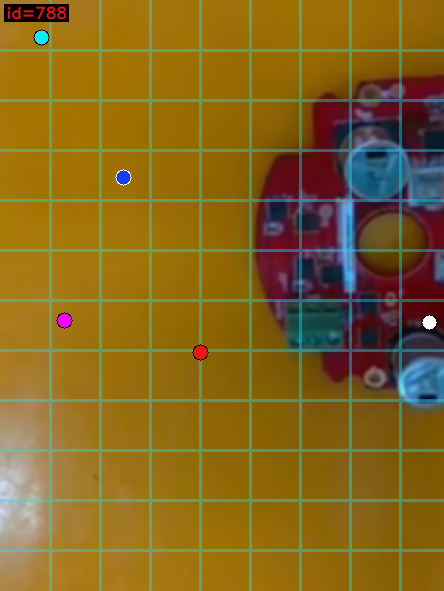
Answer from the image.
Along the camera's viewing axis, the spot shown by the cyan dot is 22.2 centimeters out.
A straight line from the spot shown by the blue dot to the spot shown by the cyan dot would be 4.4 centimeters long.
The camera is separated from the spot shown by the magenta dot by 25.7 centimeters.
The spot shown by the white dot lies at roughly 25.9 centimeters from the camera.
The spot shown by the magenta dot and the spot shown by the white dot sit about 10.3 centimeters from each other.
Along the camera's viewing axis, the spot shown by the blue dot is 24.0 centimeters out.
